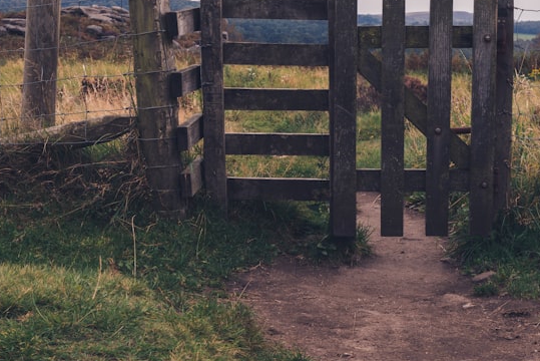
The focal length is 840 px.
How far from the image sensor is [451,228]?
8156mm

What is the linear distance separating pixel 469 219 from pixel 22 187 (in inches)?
156

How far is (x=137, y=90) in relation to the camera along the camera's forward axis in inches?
295

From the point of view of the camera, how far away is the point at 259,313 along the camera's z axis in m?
6.47

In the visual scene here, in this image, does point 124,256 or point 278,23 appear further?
point 278,23

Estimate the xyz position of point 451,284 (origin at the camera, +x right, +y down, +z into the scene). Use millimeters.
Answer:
(1577, 905, 7248)

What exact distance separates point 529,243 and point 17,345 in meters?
4.37

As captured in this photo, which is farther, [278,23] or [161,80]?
[278,23]

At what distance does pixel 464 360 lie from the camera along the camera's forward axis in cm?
575

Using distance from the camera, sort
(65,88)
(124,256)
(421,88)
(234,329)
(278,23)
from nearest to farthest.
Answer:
1. (234,329)
2. (124,256)
3. (65,88)
4. (421,88)
5. (278,23)

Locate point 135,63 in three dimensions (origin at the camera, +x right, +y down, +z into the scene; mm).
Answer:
(-1163, -1020, 7413)

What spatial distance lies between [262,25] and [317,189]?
51002 mm

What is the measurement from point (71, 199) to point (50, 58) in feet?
4.74

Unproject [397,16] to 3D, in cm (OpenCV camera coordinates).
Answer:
(108, -139, 700)

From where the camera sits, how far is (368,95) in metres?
14.4

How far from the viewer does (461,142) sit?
7.32m

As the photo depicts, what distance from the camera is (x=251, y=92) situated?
7.59 metres

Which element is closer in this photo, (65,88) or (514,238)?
(514,238)

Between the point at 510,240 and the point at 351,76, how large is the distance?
2053mm

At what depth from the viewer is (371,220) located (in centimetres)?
900

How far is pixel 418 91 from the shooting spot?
47.5 feet

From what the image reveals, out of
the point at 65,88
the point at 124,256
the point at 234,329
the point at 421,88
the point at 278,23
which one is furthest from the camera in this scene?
the point at 278,23

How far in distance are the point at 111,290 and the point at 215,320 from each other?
2.49 ft
